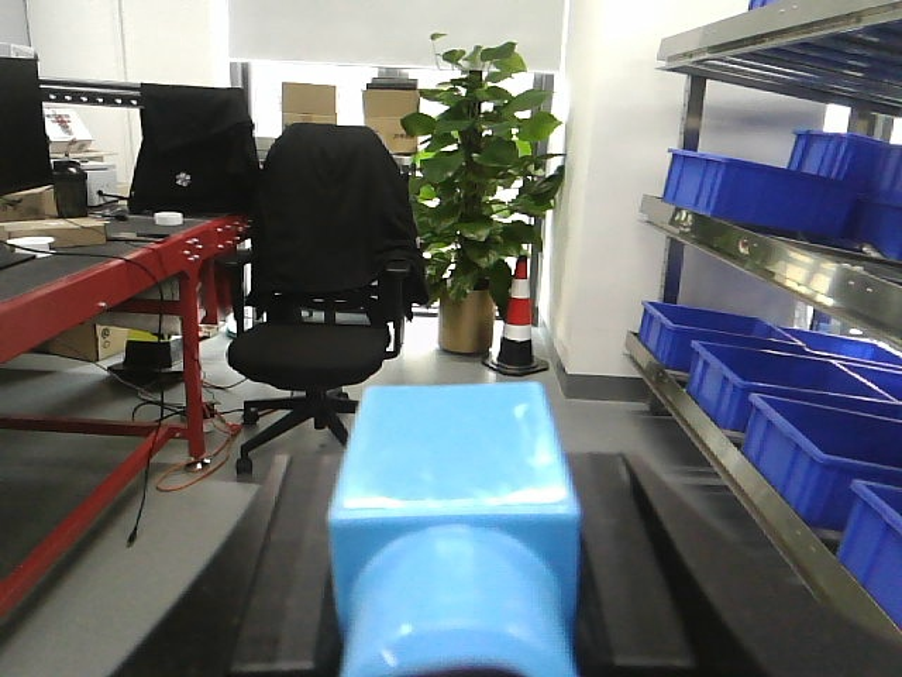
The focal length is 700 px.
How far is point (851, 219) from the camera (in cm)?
201.1
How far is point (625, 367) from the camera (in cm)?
274.9
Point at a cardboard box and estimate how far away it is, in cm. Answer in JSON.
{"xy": [305, 102], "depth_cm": 295.1}
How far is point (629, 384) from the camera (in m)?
2.765
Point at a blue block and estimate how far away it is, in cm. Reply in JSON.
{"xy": [455, 508], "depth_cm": 7.9}
